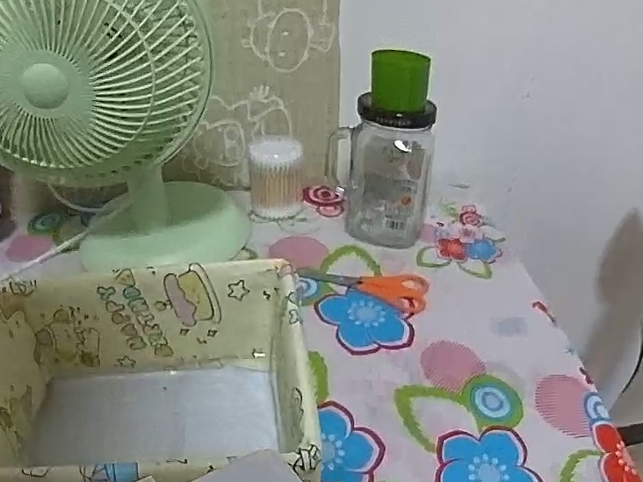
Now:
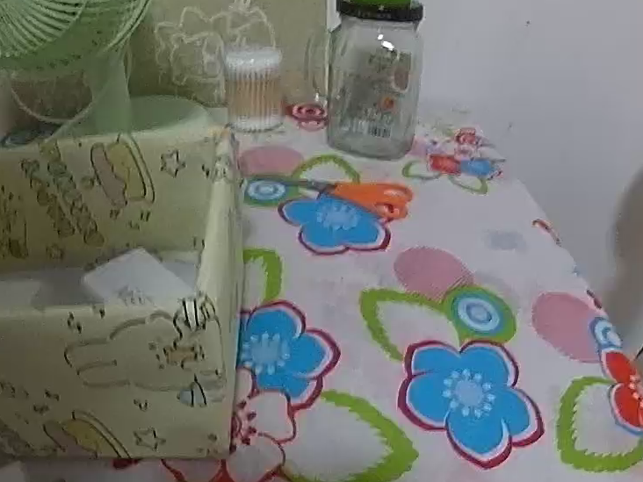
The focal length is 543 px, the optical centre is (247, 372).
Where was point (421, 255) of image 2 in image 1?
[441, 349]
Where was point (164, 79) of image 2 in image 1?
[187, 163]
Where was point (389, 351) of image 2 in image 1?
[423, 444]
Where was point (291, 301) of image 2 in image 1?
[338, 402]
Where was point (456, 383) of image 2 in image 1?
[478, 467]
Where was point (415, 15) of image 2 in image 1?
[430, 119]
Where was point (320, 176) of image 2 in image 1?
[346, 270]
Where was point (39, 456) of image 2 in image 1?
out of view
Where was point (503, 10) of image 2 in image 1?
[500, 88]
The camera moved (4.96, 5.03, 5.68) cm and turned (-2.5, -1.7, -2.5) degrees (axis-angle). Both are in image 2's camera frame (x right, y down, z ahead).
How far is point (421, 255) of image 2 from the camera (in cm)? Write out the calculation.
In image 1: (441, 349)
Lens distortion: too large to triangulate
Depth: about 34.9 cm
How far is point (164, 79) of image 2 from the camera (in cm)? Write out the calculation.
In image 1: (187, 163)
Lens distortion: too large to triangulate
Depth: about 52.2 cm
